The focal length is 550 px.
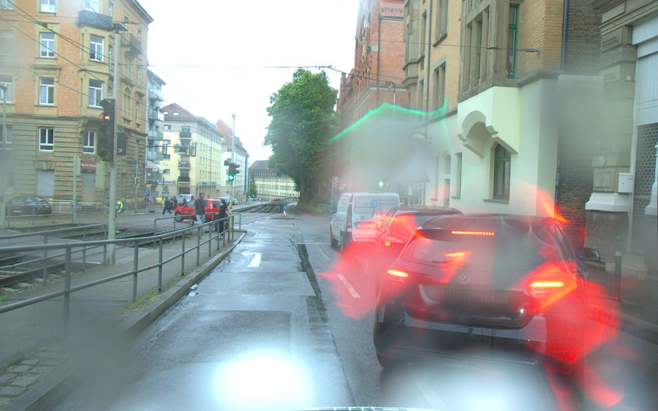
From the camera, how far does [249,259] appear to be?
14.7 meters

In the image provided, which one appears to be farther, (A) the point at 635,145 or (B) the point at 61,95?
(B) the point at 61,95

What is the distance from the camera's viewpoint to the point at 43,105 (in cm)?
4551

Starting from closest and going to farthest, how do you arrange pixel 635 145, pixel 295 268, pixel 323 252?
1. pixel 635 145
2. pixel 295 268
3. pixel 323 252

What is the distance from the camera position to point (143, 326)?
6485mm

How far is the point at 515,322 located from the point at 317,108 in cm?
7307

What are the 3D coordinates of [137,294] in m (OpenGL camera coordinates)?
(-3.15, -1.41, -8.84)

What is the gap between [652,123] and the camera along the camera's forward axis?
10817 mm

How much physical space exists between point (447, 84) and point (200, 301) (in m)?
18.6

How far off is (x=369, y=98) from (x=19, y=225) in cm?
3606

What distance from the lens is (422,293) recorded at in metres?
4.57

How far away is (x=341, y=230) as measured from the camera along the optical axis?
682 inches

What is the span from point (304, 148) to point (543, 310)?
7184cm

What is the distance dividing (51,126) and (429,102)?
33.2 metres

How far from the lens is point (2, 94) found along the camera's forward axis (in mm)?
45623

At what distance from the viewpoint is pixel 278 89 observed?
80.0 metres

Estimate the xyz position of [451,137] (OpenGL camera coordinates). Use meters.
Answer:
(5.00, 2.62, -23.59)

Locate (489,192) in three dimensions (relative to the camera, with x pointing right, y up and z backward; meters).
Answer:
(5.39, 0.30, -19.23)

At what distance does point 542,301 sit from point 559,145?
12022 millimetres

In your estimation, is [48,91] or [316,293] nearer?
[316,293]

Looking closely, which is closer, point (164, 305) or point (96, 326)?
point (96, 326)

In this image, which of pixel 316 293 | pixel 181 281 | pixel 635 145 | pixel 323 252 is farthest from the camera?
pixel 323 252

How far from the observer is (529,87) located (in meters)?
15.9
